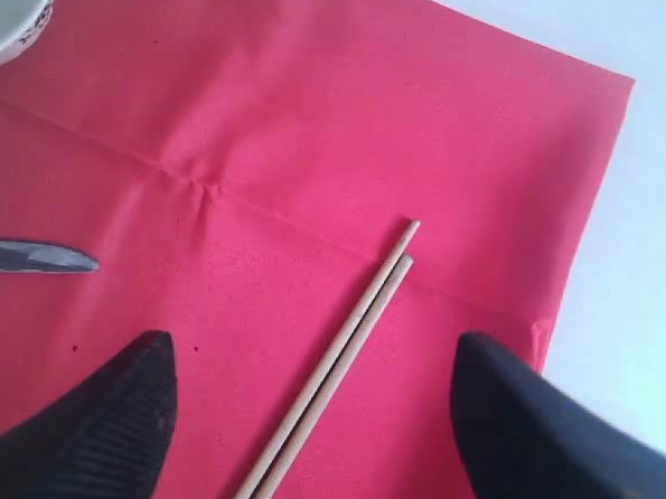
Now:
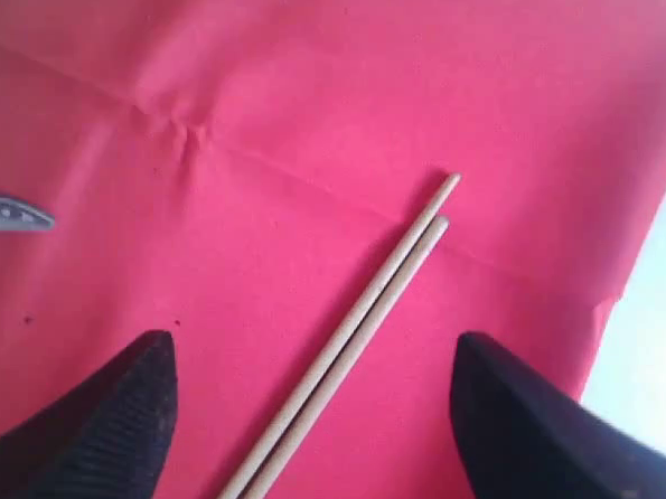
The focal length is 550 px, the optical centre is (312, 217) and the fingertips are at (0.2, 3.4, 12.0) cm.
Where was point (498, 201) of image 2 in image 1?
[452, 242]
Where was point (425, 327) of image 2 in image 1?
[399, 348]
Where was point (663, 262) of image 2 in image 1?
[588, 289]
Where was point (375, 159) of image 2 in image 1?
[353, 210]
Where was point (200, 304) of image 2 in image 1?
[214, 333]
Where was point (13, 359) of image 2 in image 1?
[63, 382]
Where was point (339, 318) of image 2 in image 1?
[328, 342]
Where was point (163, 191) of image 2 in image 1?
[184, 239]
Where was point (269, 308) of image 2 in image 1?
[270, 335]
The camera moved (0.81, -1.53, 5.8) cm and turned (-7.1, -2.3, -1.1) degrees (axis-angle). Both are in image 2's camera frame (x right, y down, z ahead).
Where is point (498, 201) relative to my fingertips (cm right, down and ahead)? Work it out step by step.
In image 1: (452, 242)
Lens distortion: small
With the camera's turn undone = (452, 242) rotated by (7.1, 2.3, 1.1) degrees = (476, 177)
Shift in y = 177 - 201 = -24 px
Pixels from centre = 177 - 217 = -40 px
Depth = (focal length * move down - pixels from centre * move ahead) / shift = (550 * (-1.53) - (-40) * 5.8) / (-24) = (-841.5 - (-232)) / (-24) = -609.5 / (-24) = 25.4 cm
Right of the camera = (x - centre x) * depth / focal length = (498 - 312) * 25.4 / 550 = 8.6 cm
Down from the camera = (y - centre y) * depth / focal length = (201 - 217) * 25.4 / 550 = -0.7 cm
From the fingertips = (right, down, depth) - fingertips = (8.6, -0.7, 25.4) - (0.2, 3.4, 12.0) = (8.4, -4.1, 13.4) cm
If I closed now, would that point be between the fingertips? no
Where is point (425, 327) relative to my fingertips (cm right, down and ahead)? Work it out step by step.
In image 1: (399, 348)
Lens distortion: small
With the camera's turn undone = (399, 348) rotated by (7.1, 2.3, 1.1) degrees = (418, 280)
Shift in y = 280 - 327 = -47 px
Pixels from centre = 280 - 217 = 63 px
Depth = (focal length * move down - pixels from centre * move ahead) / shift = (550 * (-1.53) - 63 * 5.8) / (-47) = (-841.5 - 365.4) / (-47) = -1206.9 / (-47) = 25.7 cm
Right of the camera = (x - centre x) * depth / focal length = (425 - 312) * 25.7 / 550 = 5.3 cm
Down from the camera = (y - centre y) * depth / focal length = (327 - 217) * 25.7 / 550 = 5.1 cm
From the fingertips = (right, down, depth) - fingertips = (5.3, 5.1, 25.7) - (0.2, 3.4, 12.0) = (5.1, 1.7, 13.7) cm
If I closed now, would that point be between the fingertips? no
